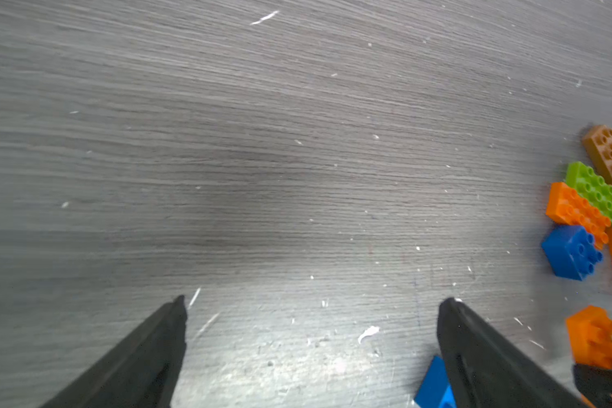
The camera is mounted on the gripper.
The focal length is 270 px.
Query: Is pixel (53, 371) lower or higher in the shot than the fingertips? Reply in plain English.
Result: In the shot, pixel (53, 371) appears lower than the fingertips.
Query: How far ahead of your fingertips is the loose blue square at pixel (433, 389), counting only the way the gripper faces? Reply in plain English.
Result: 1.4 inches.
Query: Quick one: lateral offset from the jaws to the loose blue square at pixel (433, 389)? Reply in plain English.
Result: 3.3 inches right, approximately.
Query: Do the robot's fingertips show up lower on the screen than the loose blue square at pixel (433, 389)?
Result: No.
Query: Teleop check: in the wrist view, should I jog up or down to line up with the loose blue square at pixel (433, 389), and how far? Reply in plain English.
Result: 4.6 inches down.
